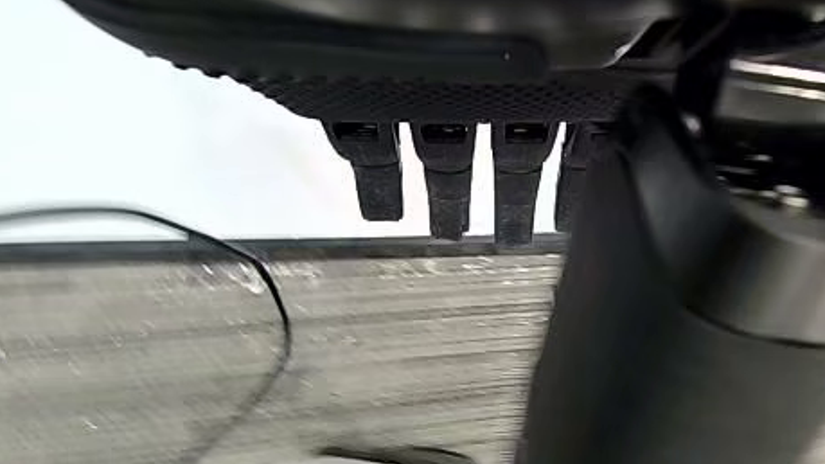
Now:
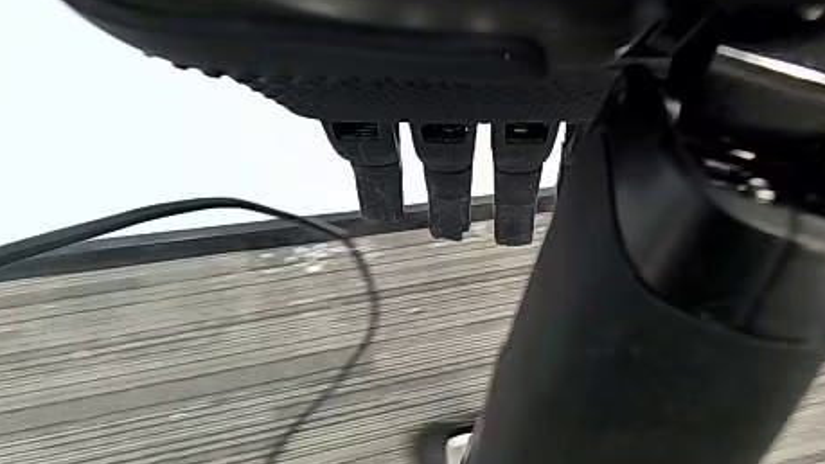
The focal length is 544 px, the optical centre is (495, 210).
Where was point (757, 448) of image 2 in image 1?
on the gripper
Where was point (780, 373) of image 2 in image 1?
on the gripper
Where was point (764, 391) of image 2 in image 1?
on the gripper
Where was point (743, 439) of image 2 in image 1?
on the gripper
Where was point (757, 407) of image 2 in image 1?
on the gripper
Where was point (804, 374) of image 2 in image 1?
on the gripper
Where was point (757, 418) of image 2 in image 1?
on the gripper
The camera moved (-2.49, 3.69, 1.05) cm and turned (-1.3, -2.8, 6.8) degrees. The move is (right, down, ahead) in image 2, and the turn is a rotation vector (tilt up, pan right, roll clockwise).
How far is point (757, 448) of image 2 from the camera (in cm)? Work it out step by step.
Same point in image 1: it moves with the camera, so can't triangulate
Estimated depth ≈ 7.1 cm
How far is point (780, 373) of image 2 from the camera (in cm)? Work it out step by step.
Same point in image 1: it moves with the camera, so can't triangulate
Estimated depth ≈ 6.3 cm
